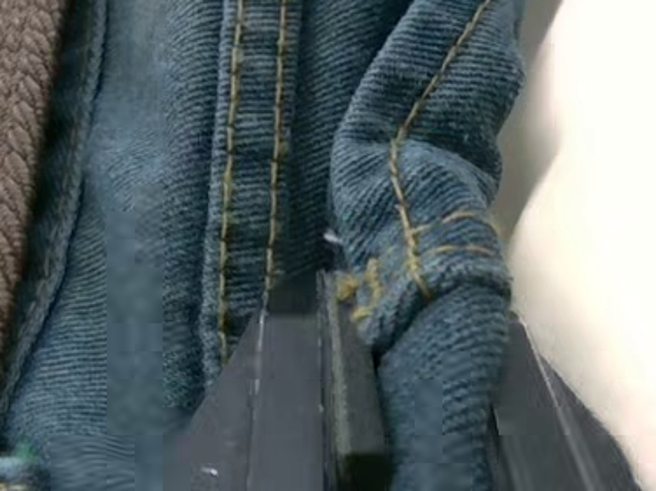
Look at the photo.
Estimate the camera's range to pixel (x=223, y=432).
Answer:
~2.4 in
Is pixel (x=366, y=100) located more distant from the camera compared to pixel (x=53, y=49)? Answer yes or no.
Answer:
No
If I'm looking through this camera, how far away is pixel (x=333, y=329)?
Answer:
~2.9 in
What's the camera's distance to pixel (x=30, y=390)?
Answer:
~3.7 in
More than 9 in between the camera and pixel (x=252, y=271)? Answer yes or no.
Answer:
No
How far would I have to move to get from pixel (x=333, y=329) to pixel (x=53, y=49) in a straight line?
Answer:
~3.2 in
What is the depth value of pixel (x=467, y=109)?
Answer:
~3.6 in
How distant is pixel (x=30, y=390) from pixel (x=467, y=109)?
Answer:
~2.8 in
